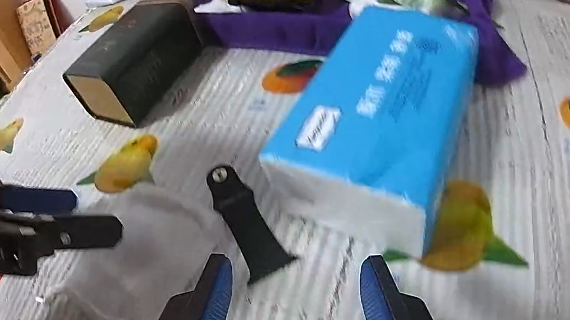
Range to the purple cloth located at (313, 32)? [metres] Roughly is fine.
0.30 metres
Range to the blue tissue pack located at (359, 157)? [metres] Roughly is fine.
0.17 metres
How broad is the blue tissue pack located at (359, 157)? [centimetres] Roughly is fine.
9 centimetres
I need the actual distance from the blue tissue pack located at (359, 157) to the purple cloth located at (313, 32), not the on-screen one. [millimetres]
172 millimetres
